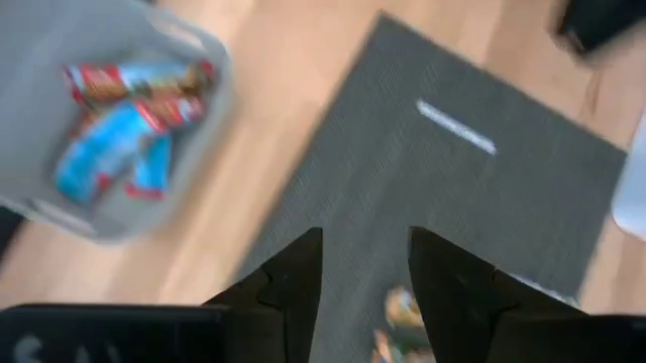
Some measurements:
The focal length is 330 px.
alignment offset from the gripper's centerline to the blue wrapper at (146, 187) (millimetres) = 179 left / 50 down
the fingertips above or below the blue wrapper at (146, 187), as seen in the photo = below
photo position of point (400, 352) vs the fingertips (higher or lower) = lower
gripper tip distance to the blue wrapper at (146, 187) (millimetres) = 264
